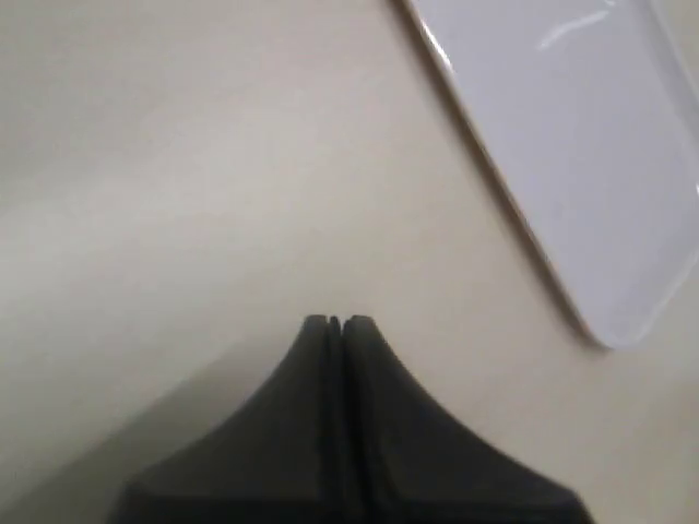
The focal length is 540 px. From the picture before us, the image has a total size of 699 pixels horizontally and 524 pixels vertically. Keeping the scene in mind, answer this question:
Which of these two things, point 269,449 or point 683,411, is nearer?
point 269,449

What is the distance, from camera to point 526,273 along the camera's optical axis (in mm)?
230

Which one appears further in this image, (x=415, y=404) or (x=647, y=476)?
(x=647, y=476)

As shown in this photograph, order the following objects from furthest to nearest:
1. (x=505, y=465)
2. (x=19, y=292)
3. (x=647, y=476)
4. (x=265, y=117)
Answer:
(x=647, y=476)
(x=265, y=117)
(x=19, y=292)
(x=505, y=465)

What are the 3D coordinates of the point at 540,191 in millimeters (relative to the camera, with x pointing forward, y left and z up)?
(241, -86, 21)

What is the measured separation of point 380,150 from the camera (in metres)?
0.20

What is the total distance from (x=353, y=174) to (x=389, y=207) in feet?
0.06

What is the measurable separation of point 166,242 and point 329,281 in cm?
5.5

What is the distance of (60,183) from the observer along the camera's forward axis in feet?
0.49

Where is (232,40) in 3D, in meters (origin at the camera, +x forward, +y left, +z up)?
(0.182, 0.039, 0.066)

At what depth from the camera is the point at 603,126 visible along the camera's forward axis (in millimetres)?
271

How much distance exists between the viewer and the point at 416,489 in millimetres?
55

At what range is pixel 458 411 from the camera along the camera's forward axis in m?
0.20

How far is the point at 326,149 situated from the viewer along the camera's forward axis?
19.3cm

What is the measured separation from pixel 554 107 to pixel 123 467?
0.23 meters

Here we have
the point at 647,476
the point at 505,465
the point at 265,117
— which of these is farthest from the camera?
the point at 647,476

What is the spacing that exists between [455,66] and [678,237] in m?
0.16

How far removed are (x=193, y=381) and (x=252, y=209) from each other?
0.06 metres

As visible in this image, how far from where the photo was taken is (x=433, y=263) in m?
0.21

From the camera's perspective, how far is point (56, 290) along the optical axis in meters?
0.15

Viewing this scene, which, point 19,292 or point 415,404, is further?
point 19,292

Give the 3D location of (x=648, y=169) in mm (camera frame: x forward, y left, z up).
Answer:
(283, -157, 35)

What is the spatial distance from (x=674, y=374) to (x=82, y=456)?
26.0 centimetres
